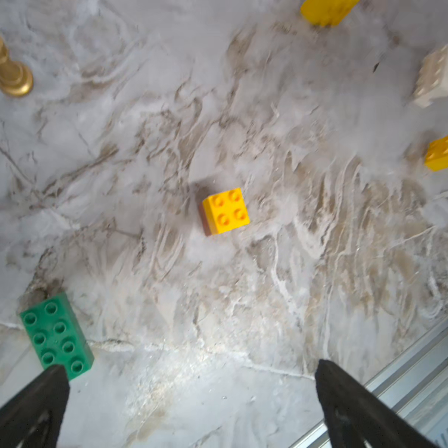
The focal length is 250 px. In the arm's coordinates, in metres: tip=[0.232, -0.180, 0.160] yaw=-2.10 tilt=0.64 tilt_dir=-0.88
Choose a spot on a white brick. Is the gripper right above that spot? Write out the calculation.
White brick: at (434, 75)
Spot straight below the gripper: (152, 310)
Offset right in the picture ≈ 0.346 m
Offset up in the picture ≈ 0.264 m
Picture right, in the arm's axes = (cos(yaw), sin(yaw)) = (cos(-2.10), sin(-2.10)) = (-0.505, -0.863)
Picture up, in the arm's axes = (-sin(yaw), cos(yaw)) = (0.863, -0.505)
Move = offset right × picture right + offset up × picture up = 0.346 × (-0.505, -0.863) + 0.264 × (0.863, -0.505) = (0.053, -0.432) m
Target = tip + move = (0.232, -0.180) + (0.053, -0.432) = (0.285, -0.612) m
Length of the move = √(0.053² + (-0.432)²) = 0.435 m
Lined up (within 0.02 m)? 0.435 ≥ 0.02, so no
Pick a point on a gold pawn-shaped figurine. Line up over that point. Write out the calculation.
Gold pawn-shaped figurine: at (6, 64)
Spot straight below the gripper: (152, 310)
Offset right in the picture ≈ -0.122 m
Offset up in the picture ≈ 0.189 m
Picture right, in the arm's axes = (cos(yaw), sin(yaw)) = (cos(-2.10), sin(-2.10)) = (-0.505, -0.863)
Picture up, in the arm's axes = (-sin(yaw), cos(yaw)) = (0.863, -0.505)
Move = offset right × picture right + offset up × picture up = -0.122 × (-0.505, -0.863) + 0.189 × (0.863, -0.505) = (0.225, 0.010) m
Target = tip + move = (0.232, -0.180) + (0.225, 0.010) = (0.457, -0.170) m
Length of the move = √(0.225² + 0.010²) = 0.225 m
Lined up already (within 0.02 m)? 0.225 ≥ 0.02, so no
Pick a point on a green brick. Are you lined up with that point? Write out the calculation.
Green brick: at (56, 336)
Spot straight below the gripper: (152, 310)
Offset right in the picture ≈ -0.077 m
Offset up in the picture ≈ -0.013 m
Picture right, in the arm's axes = (cos(yaw), sin(yaw)) = (cos(-2.10), sin(-2.10)) = (-0.505, -0.863)
Picture up, in the arm's axes = (-sin(yaw), cos(yaw)) = (0.863, -0.505)
Move = offset right × picture right + offset up × picture up = -0.077 × (-0.505, -0.863) + (-0.013) × (0.863, -0.505) = (0.028, 0.073) m
Target = tip + move = (0.232, -0.180) + (0.028, 0.073) = (0.260, -0.107) m
Length of the move = √(0.028² + 0.073²) = 0.078 m
Lined up (within 0.02 m)? 0.078 ≥ 0.02, so no
